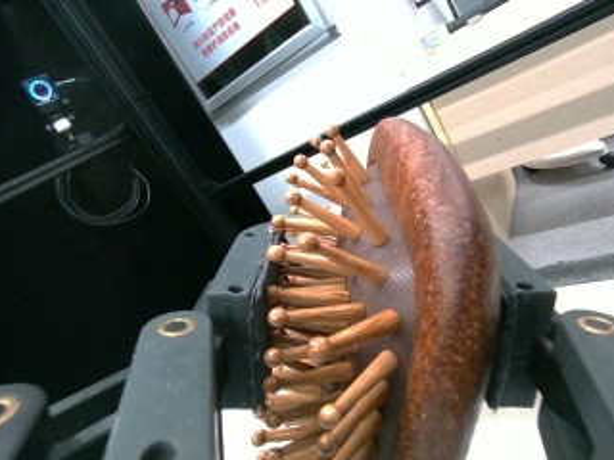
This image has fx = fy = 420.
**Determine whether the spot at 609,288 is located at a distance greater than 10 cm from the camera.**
Yes

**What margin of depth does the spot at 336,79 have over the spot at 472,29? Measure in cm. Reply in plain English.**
It's 22.3 cm farther away.

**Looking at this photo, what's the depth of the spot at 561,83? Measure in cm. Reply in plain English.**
The camera is 104.3 cm from the spot at 561,83.

